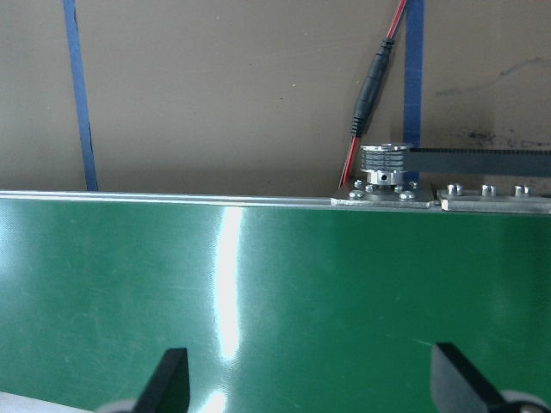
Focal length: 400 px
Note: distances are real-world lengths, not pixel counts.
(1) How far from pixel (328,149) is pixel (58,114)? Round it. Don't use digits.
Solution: nine inches
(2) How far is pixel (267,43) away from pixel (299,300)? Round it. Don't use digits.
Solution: six inches
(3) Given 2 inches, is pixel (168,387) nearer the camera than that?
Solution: no
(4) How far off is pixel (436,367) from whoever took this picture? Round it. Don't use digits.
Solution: six inches
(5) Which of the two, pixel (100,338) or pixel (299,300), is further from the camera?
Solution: pixel (100,338)
